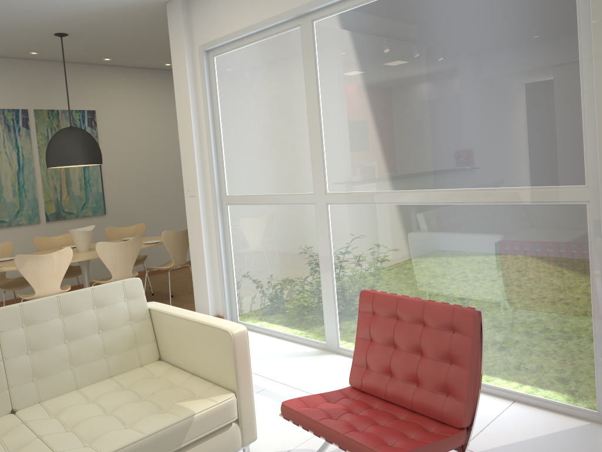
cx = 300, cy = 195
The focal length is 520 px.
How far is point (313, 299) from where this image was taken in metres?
4.27

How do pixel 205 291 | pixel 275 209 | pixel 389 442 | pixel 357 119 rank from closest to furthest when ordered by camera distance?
pixel 389 442
pixel 357 119
pixel 275 209
pixel 205 291

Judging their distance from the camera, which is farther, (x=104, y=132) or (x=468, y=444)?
(x=104, y=132)

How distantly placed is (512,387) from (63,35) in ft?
18.5

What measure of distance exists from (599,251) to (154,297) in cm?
525

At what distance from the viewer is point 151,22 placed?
18.8ft

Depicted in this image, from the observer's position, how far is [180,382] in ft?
8.91

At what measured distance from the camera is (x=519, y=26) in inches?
114

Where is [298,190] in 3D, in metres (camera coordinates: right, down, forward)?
(-0.02, -0.04, 4.26)

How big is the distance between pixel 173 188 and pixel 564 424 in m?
6.69

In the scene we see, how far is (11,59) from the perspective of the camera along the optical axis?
22.1 ft

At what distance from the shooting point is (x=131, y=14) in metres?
5.37

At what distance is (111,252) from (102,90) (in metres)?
3.19

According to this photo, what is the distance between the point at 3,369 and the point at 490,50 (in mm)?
3073

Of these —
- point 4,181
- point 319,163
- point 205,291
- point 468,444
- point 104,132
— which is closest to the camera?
point 468,444

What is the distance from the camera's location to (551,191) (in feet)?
9.32

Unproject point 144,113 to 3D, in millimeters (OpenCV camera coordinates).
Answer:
(-2410, -1255, 8037)

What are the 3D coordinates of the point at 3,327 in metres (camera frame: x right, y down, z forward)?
(-1.46, 0.65, 2.55)

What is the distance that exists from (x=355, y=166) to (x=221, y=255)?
6.07 feet

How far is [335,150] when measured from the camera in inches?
155

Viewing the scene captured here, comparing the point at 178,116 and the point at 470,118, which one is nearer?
the point at 470,118

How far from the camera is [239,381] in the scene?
8.27 ft

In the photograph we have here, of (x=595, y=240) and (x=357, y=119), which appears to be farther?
(x=357, y=119)
